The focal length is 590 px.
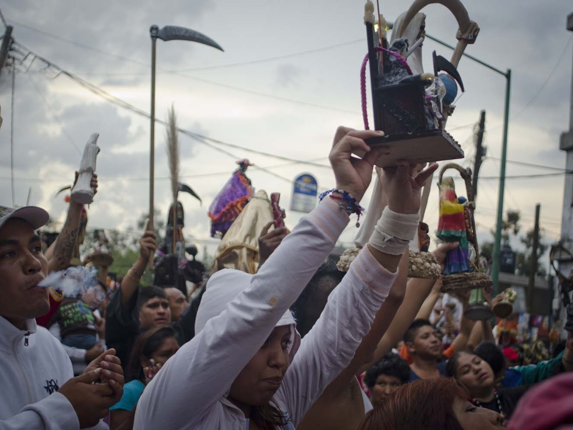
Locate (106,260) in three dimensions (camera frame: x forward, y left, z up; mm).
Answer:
(7781, 2392, -605)

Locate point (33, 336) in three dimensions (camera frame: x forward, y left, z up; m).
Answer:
(2.39, 1.03, -0.50)

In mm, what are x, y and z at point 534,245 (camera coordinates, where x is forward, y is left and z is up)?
(24295, -10103, -1259)

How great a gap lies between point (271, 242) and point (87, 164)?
1515 millimetres

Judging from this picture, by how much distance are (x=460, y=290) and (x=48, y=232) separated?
4397 mm

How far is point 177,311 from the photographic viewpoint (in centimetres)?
568

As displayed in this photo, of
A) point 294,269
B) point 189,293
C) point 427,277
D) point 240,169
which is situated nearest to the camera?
point 294,269

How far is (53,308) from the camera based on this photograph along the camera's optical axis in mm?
3602

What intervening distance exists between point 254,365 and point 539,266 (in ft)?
165

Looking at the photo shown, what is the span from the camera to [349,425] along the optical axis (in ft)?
9.07

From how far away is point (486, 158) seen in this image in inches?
677

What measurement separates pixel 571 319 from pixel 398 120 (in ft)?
12.6

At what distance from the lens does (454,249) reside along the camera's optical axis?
403cm

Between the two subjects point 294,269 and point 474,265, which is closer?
point 294,269

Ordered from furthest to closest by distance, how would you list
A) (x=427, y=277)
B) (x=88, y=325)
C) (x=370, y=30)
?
(x=88, y=325), (x=427, y=277), (x=370, y=30)

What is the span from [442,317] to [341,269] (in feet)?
21.5

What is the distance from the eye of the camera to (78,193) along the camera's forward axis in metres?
3.86

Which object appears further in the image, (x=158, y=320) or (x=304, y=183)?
(x=304, y=183)

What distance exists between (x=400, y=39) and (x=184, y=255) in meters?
4.94

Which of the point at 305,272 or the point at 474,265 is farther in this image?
the point at 474,265

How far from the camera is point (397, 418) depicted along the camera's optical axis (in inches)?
78.2

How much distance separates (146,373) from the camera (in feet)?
11.7

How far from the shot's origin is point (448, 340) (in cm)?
954
